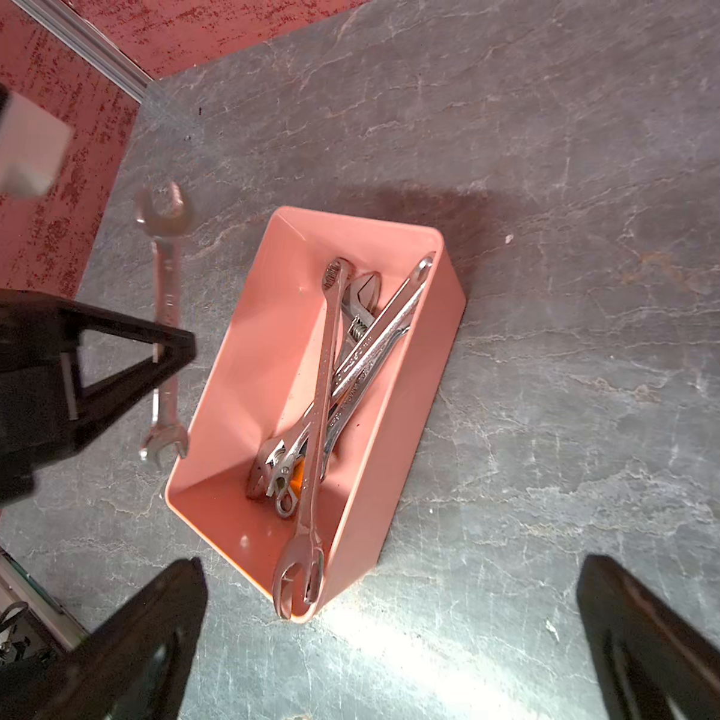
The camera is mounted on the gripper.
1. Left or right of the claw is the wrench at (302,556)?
Left
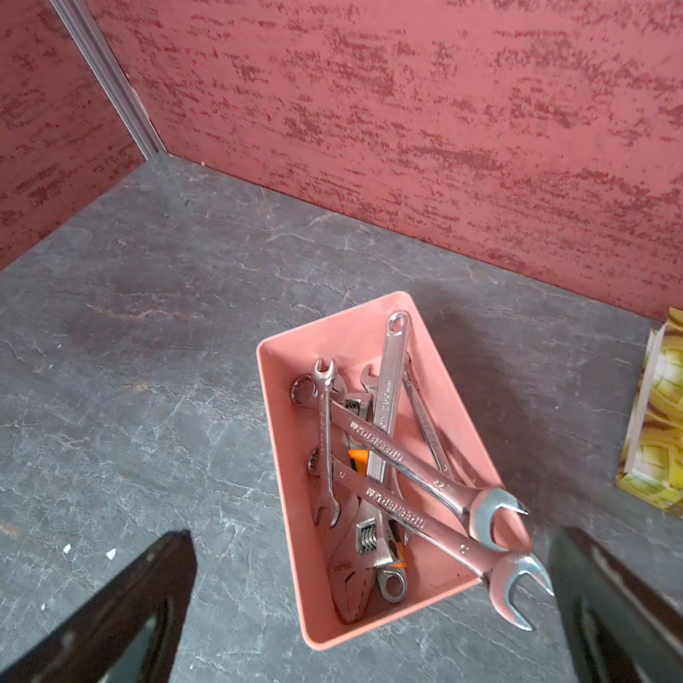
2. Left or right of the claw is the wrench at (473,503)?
Right
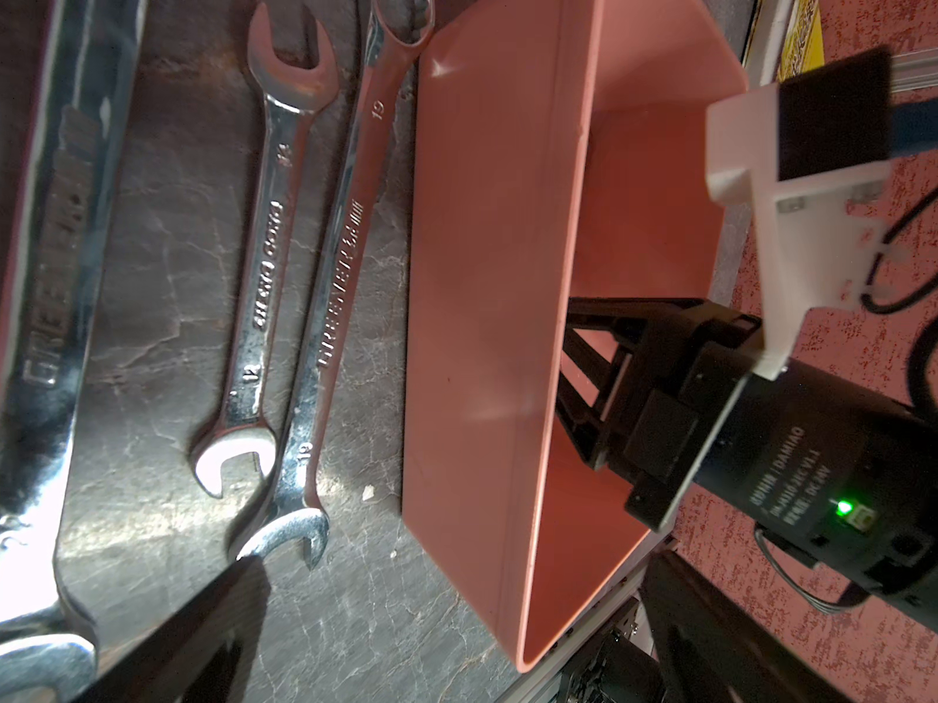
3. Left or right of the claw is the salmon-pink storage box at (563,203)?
Right
